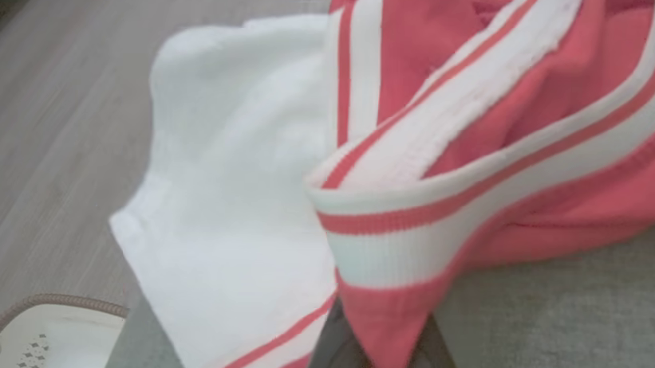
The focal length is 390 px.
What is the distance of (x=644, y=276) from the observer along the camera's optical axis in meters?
0.102

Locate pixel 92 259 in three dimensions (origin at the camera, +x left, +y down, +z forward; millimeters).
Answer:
(404, 133, 710)

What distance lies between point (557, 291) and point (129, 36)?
121.7 centimetres

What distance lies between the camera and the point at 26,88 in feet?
3.661

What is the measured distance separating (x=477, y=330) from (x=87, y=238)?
2.605 ft

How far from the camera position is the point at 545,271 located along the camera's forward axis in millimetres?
113

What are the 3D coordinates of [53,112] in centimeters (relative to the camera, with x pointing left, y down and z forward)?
(64.1, -16.5, 101.0)

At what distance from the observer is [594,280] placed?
0.350 ft

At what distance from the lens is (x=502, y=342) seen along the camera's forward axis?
0.107 meters

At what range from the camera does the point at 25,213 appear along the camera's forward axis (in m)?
0.839

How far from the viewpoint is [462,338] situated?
0.112 meters

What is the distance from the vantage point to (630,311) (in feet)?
0.322

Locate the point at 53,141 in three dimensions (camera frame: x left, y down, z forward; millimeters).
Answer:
(606, -92, 946)

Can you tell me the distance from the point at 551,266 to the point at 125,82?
105.5 cm

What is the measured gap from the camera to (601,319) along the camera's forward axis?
0.328 ft

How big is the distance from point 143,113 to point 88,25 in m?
0.513

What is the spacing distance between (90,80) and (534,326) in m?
1.165
